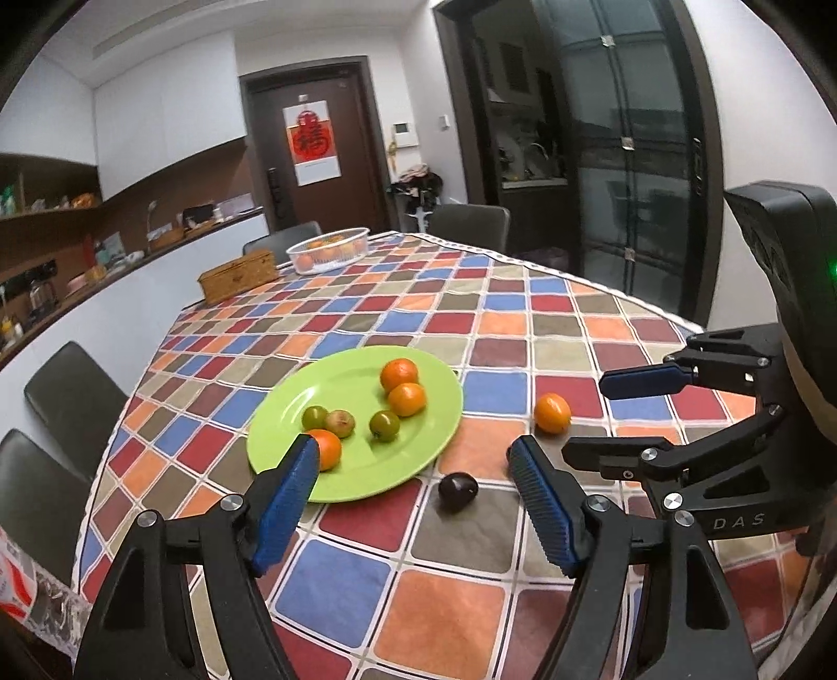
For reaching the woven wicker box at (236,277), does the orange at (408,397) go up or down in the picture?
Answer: up
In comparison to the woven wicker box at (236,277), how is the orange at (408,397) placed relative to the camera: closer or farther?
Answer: closer
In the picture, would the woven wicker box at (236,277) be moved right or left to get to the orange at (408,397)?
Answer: right
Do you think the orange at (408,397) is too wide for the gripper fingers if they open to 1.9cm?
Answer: yes
